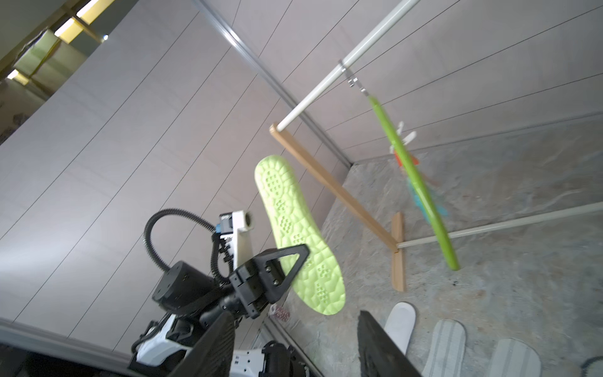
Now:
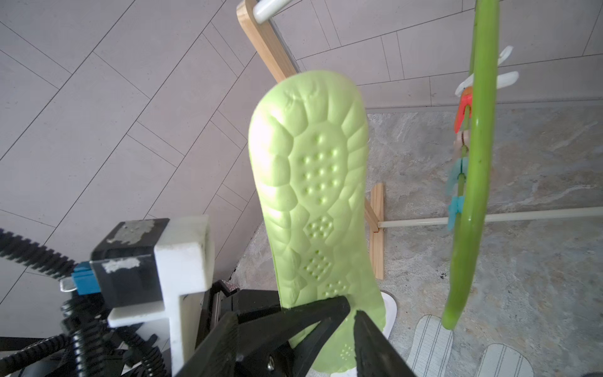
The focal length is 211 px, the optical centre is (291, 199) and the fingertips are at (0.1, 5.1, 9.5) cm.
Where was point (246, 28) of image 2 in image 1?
[274, 135]
